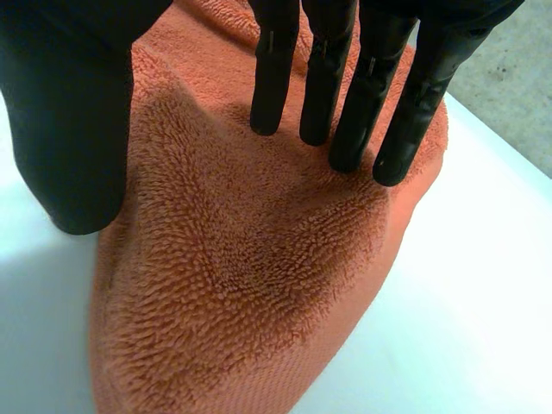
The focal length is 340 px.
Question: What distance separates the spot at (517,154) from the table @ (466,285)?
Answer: 37.8 cm

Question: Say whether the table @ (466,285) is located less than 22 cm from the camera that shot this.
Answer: No

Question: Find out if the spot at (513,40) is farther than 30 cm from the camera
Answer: Yes

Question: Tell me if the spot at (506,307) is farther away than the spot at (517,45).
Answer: No

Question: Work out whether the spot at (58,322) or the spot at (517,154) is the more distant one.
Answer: The spot at (517,154)

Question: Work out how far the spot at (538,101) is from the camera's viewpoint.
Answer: 54.1 cm

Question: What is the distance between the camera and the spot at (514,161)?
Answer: 53.3 cm

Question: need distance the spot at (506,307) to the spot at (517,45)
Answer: 46.1 cm

